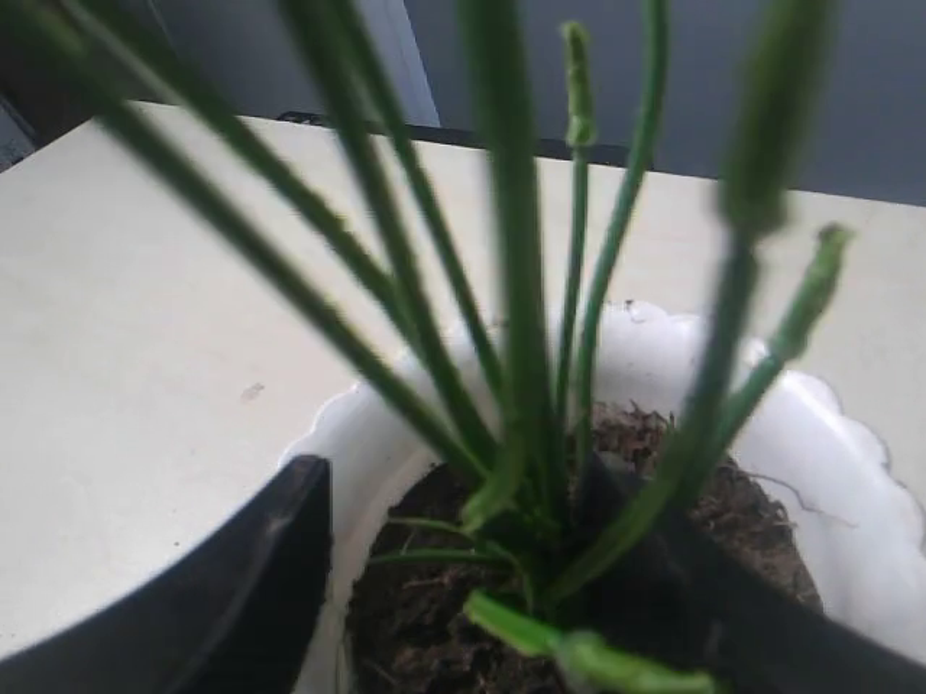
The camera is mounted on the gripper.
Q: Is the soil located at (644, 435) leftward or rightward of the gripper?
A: right
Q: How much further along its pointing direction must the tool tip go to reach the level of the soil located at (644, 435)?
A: 40 millimetres
